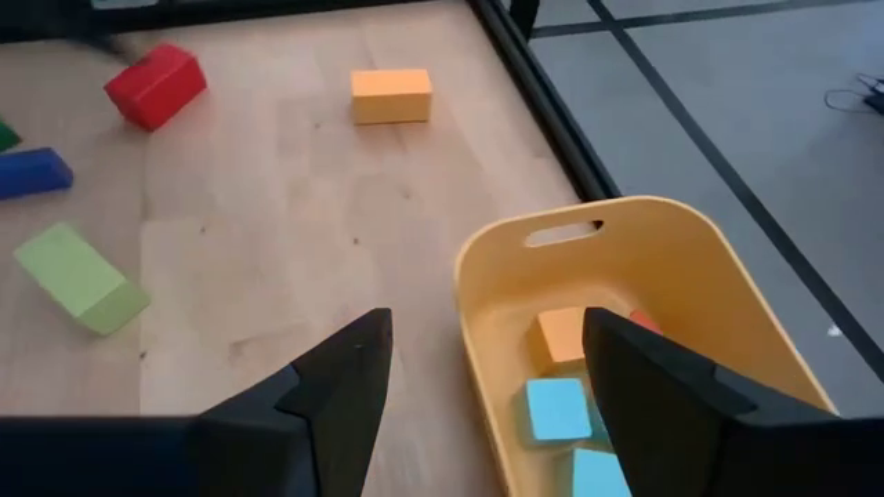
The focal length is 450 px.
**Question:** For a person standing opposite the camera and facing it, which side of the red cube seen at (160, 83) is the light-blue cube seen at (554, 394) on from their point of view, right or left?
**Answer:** left

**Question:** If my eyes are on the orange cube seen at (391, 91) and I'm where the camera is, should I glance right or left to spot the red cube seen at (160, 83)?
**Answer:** left

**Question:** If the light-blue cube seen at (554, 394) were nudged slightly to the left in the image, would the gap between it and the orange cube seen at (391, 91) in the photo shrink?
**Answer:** yes

